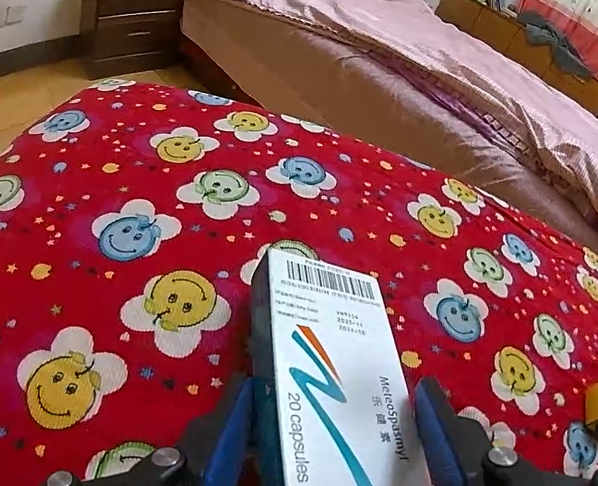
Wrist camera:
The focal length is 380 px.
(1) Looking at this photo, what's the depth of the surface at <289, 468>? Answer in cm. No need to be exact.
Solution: Around 8 cm.
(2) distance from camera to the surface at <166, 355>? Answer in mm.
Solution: It's 125 mm away.
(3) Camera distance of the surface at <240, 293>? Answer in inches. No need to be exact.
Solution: That's 6 in.
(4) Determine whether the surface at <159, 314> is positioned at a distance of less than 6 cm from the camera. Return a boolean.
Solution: False
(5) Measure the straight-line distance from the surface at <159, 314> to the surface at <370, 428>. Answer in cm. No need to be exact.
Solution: My estimate is 9 cm.
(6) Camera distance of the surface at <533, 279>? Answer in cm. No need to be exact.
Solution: The surface at <533, 279> sits about 22 cm away.
